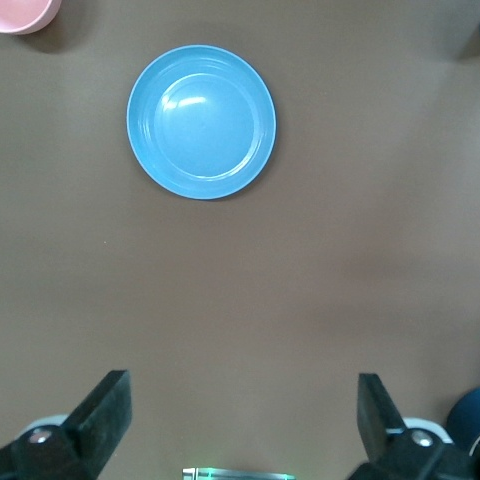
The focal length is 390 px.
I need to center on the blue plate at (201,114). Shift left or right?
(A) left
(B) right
A
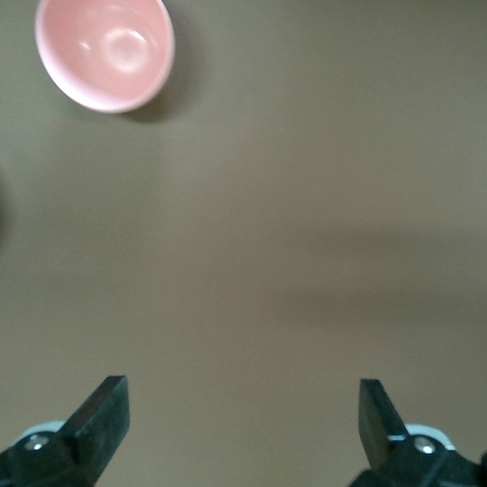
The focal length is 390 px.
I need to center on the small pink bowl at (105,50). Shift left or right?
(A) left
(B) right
A
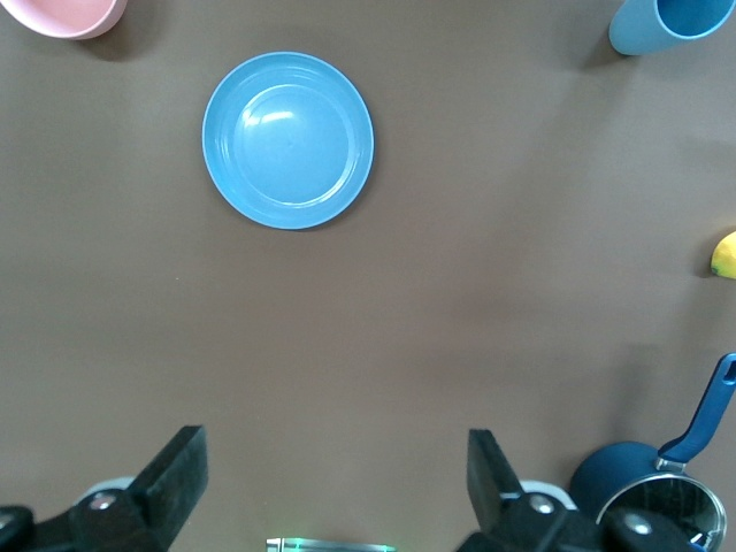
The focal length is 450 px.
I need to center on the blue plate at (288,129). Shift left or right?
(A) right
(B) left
B
